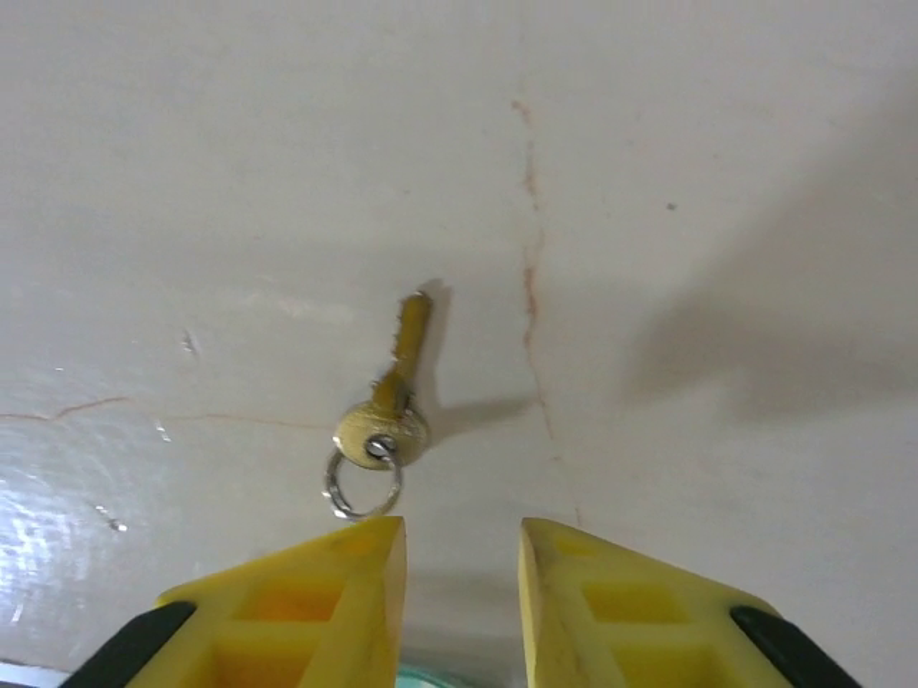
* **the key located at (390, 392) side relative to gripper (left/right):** left
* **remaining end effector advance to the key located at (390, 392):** 14 millimeters
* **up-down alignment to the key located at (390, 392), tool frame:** 21 millimeters up
